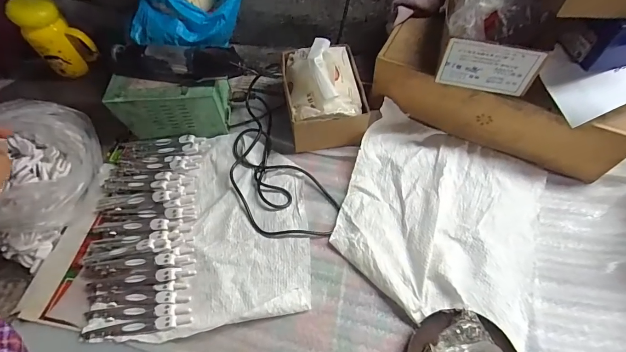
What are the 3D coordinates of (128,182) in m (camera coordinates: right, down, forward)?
(-0.274, 0.010, 0.514)

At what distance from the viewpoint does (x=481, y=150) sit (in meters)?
0.52

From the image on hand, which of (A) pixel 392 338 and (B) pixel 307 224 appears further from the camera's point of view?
(B) pixel 307 224

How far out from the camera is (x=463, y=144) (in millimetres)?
525

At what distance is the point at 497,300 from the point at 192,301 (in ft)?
1.22

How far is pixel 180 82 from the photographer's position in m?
0.49

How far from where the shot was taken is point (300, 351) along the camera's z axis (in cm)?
40.0

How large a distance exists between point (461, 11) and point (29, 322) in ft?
2.11

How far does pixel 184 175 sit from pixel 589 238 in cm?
55.6

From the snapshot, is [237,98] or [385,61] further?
[237,98]

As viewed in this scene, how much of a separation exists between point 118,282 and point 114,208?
10.8 cm

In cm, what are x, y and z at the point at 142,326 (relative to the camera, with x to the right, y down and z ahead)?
(-20.4, 18.0, 41.5)

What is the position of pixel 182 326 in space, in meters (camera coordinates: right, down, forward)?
(-0.156, 0.181, 0.415)

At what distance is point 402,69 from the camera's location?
48.5 cm

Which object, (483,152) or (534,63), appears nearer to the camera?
(534,63)

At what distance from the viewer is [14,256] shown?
17.89 inches

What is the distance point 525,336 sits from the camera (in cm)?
39.4

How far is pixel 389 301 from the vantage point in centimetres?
42.4

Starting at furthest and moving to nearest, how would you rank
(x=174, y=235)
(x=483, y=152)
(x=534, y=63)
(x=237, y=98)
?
1. (x=237, y=98)
2. (x=483, y=152)
3. (x=174, y=235)
4. (x=534, y=63)

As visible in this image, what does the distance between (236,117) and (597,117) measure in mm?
493

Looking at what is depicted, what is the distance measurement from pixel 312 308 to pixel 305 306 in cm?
1.4

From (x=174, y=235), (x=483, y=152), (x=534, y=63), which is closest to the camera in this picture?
(x=534, y=63)

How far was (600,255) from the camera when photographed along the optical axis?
1.419 ft
